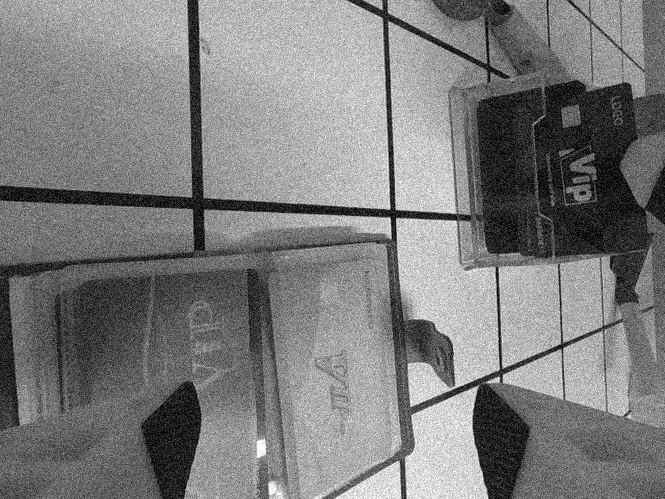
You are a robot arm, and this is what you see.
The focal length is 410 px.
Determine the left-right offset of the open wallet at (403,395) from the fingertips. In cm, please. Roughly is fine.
right by 3
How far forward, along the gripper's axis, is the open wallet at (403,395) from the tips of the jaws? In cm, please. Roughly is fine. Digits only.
7
